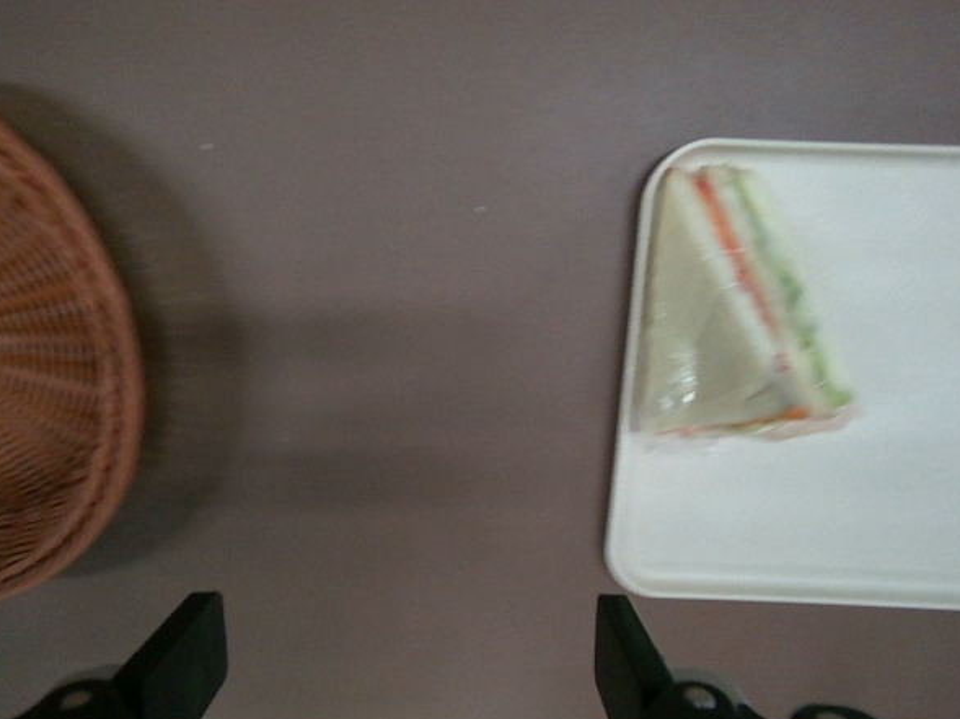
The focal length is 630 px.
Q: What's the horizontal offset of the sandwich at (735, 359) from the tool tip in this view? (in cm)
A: Looks like 15.8 centimetres to the right.
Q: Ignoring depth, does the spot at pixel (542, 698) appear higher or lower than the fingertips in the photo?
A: The spot at pixel (542, 698) is lower in the photo.
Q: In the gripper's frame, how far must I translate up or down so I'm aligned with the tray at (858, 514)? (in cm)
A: The up/down offset of the tray at (858, 514) from the tool axis, in the tool frame, is 5.3 centimetres down.
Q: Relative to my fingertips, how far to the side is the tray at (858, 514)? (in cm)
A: Roughly 25.3 centimetres to the right for the tray at (858, 514).
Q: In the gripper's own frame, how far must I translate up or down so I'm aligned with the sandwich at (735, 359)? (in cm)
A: The up/down offset of the sandwich at (735, 359) from the tool axis, in the tool frame, is 4.4 centimetres up.
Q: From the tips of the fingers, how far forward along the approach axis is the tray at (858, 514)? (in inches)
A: Estimated 8.3 inches.
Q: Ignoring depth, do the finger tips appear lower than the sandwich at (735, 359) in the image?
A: Yes.
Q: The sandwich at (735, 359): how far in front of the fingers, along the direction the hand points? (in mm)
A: It's 180 millimetres.
